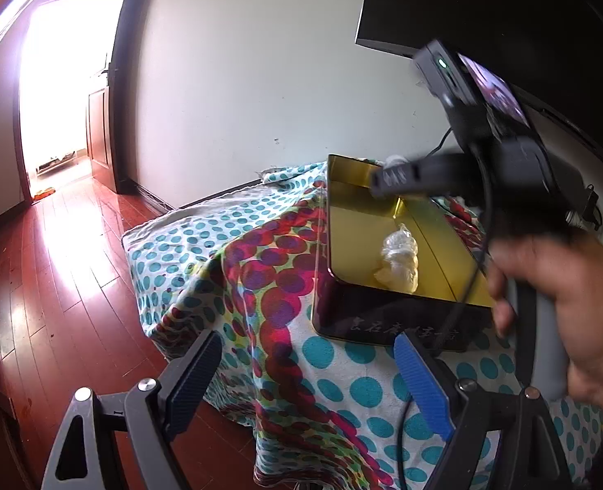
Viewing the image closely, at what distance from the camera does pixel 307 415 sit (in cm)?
20.6

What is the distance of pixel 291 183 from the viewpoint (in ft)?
2.30

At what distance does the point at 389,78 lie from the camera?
0.47 m

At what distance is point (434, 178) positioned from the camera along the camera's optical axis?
108mm

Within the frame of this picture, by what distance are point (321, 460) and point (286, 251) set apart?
29.7cm

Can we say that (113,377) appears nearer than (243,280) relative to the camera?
No

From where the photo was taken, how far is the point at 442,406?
0.188ft

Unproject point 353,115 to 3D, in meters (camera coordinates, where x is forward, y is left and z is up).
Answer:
(0.566, -0.128, 0.327)

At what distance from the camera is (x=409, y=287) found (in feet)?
0.68

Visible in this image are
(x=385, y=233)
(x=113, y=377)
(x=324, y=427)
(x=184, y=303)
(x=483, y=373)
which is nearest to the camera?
(x=483, y=373)

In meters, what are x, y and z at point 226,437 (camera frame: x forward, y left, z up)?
(0.515, 0.210, -0.515)

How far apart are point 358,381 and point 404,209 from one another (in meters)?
0.33

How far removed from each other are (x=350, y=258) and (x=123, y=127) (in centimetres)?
195.0

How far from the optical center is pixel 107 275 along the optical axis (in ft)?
2.95

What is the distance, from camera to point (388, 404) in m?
0.14

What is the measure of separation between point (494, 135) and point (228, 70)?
0.91 meters

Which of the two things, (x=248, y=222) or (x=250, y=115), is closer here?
(x=248, y=222)
